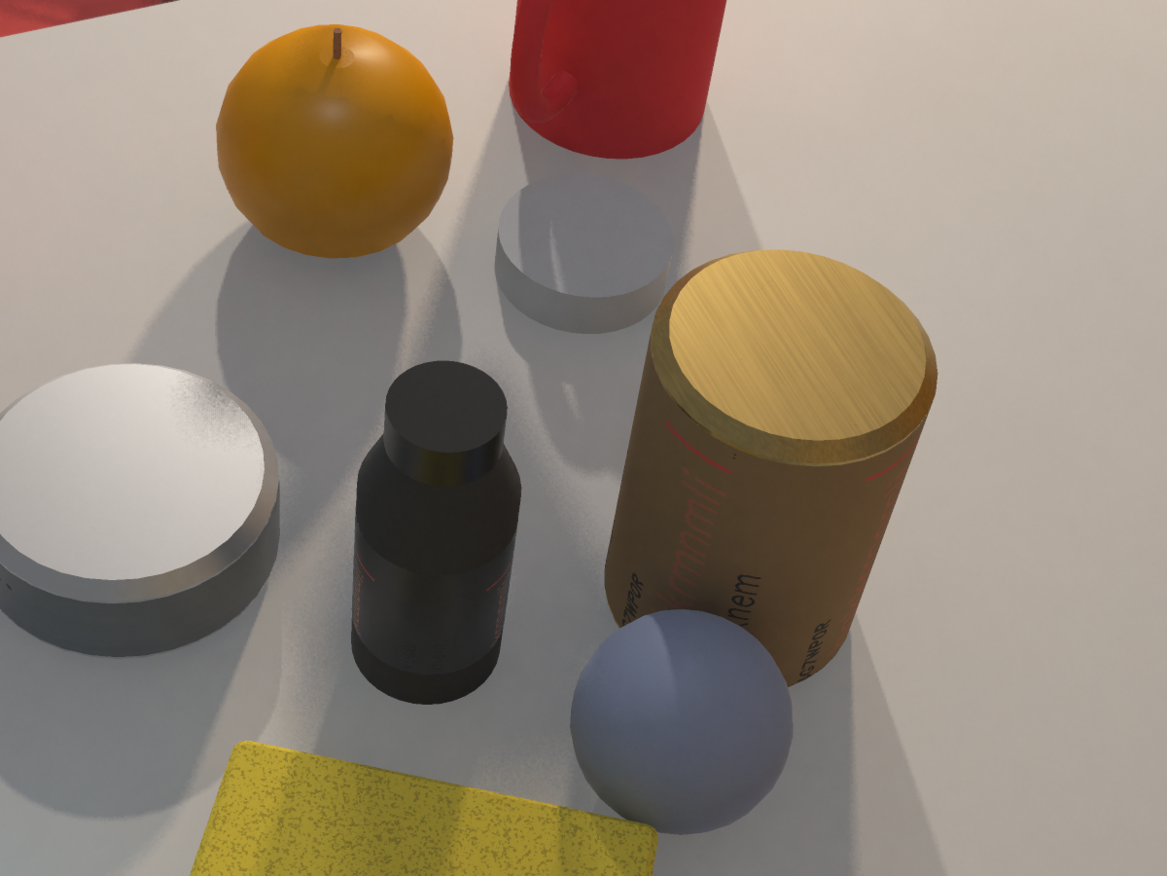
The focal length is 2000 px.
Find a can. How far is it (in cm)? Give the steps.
Location: (133, 510)
Endpoints: (140, 364), (140, 657)
Size in pixels = 657 − 364 = 293 px
Actual size ≈ 8.6 cm
Distance = focal length × actual size / size in pixels = 2000 × 8.6 / 293 = 58.7 cm
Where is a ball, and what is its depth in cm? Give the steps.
Location: (682, 721)
Endpoints: (602, 642), (759, 800)
Size in pixels = √((759 − 602)² + (800 − 642)²) = 223 px
Actual size ≈ 5.7 cm
Distance = focal length × actual size / size in pixels = 2000 × 5.7 / 223 = 51.1 cm
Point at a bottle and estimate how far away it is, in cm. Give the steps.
Location: (435, 536)
Endpoints: (355, 527), (515, 537)
Size in pixels = √((515 − 355)² + (537 − 527)²) = 160 px
Actual size ≈ 4.1 cm
Distance = focal length × actual size / size in pixels = 2000 × 4.1 / 160 = 51.2 cm
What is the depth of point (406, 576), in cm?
51.0
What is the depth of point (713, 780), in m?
0.50
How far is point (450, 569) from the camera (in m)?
0.51
